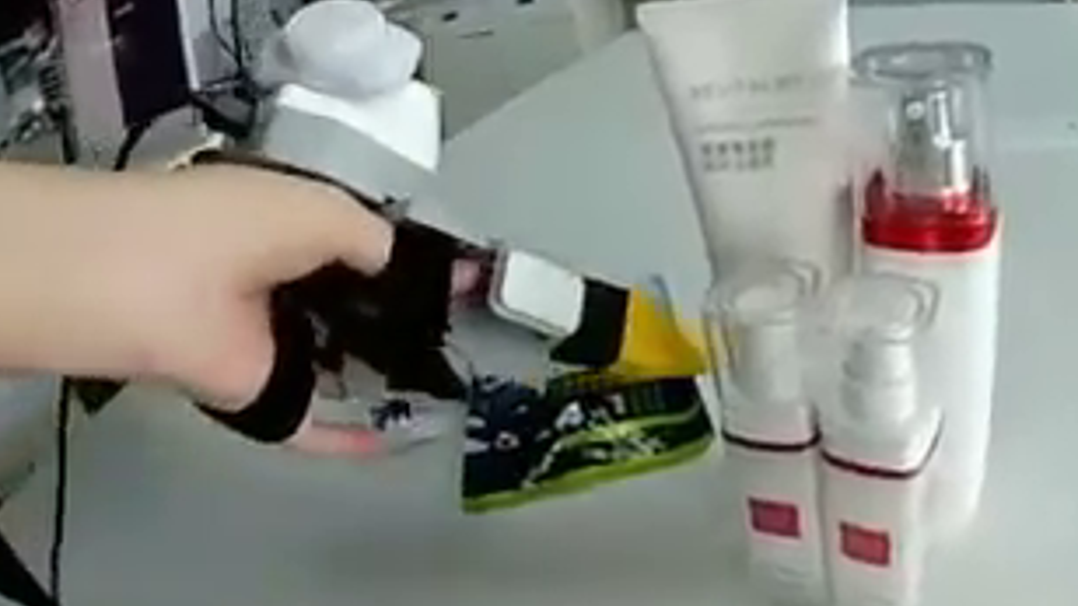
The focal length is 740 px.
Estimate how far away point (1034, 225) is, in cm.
40.1
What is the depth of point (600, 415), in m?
0.340
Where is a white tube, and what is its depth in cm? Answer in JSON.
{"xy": [750, 64], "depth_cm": 19.3}
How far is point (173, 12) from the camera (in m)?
0.523
